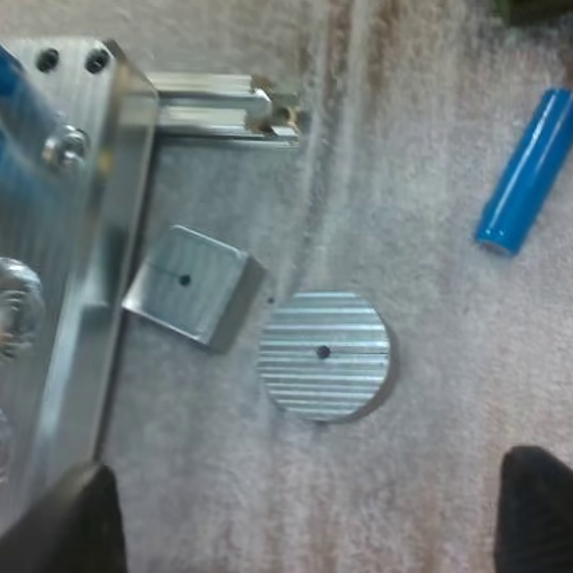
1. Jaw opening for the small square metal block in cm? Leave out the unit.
4.6
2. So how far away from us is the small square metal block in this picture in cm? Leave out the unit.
31.8
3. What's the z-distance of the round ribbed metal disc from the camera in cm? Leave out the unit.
29.8
